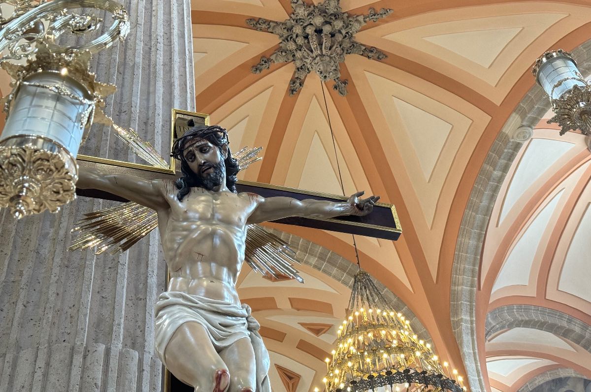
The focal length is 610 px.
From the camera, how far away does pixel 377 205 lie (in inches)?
91.0

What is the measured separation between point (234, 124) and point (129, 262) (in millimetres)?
6734

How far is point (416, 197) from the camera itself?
8.98 metres

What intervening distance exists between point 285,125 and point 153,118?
6.38 meters

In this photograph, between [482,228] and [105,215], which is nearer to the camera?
[105,215]

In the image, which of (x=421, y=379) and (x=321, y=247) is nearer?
(x=421, y=379)

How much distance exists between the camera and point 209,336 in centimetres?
144

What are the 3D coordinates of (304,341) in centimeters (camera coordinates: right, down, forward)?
(17, 274, 1150)

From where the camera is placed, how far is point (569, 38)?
24.8 ft

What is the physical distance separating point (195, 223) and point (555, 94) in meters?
3.78

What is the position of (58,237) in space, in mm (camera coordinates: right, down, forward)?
(-809, 140, 2082)

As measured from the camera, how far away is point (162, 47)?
9.91 feet

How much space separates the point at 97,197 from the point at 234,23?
6452mm

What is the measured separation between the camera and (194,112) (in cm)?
245

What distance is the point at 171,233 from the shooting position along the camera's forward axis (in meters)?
1.73

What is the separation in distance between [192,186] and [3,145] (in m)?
0.82

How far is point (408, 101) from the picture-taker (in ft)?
28.4

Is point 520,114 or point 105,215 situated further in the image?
point 520,114

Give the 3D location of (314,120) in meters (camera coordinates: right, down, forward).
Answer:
(0.28, -1.10, 8.91)

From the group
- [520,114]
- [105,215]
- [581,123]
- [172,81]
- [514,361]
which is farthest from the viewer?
[514,361]

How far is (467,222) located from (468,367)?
2.03 metres

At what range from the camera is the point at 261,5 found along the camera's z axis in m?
7.87

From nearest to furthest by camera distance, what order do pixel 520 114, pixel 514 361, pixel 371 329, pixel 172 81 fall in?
pixel 172 81 → pixel 371 329 → pixel 520 114 → pixel 514 361
